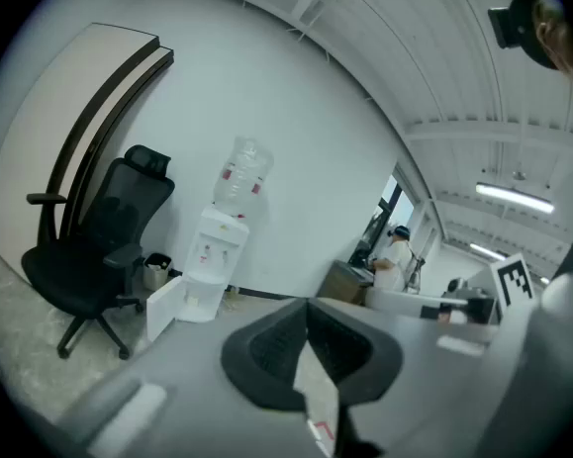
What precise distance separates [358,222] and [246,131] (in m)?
1.622

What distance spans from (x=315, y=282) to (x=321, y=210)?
921 millimetres

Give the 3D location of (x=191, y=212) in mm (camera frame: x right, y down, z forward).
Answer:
(-765, -132, 1098)

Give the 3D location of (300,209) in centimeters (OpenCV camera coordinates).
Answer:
(13.4, -19.4, 143.9)

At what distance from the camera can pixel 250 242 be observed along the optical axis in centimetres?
134.7

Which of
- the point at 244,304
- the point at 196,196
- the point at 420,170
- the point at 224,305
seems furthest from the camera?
the point at 420,170

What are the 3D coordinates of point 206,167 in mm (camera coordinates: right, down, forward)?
(-627, -472, 1045)

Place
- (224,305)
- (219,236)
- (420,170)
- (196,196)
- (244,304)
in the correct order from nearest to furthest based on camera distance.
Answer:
(219,236), (196,196), (224,305), (244,304), (420,170)

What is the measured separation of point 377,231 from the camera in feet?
8.234

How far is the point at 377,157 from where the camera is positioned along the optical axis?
162.8 cm

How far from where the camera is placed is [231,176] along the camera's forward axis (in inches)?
31.23

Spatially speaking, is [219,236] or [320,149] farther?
[320,149]

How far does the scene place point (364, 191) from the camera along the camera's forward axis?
1.693 m

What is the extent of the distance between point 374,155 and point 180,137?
206.1 cm

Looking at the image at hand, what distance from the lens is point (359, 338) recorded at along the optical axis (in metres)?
0.058

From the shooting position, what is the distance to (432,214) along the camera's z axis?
2.872m

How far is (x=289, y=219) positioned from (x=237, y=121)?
0.968m

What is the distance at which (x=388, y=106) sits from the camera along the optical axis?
126.1 cm

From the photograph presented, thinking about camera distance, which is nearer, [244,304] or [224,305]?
[224,305]

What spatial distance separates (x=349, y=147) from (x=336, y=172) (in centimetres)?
33.7

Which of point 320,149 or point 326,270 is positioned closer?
point 320,149

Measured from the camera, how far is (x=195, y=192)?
42.08 inches

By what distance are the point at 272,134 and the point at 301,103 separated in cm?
42.8
